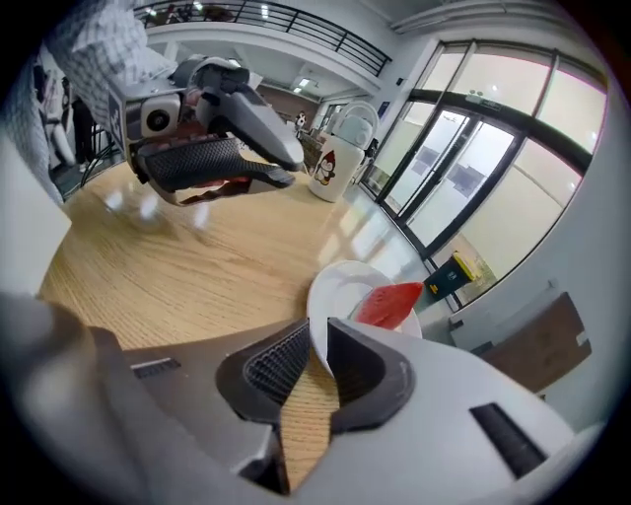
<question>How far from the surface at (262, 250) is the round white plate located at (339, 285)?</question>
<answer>89 mm</answer>
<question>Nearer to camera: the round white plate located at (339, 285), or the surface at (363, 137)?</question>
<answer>the round white plate located at (339, 285)</answer>
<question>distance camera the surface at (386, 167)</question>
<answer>2902 mm</answer>
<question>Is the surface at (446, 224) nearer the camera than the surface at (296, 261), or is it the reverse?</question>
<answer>the surface at (296, 261)</answer>
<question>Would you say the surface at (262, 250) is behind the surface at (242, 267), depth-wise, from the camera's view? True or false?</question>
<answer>true</answer>
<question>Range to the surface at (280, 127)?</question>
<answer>90 mm</answer>
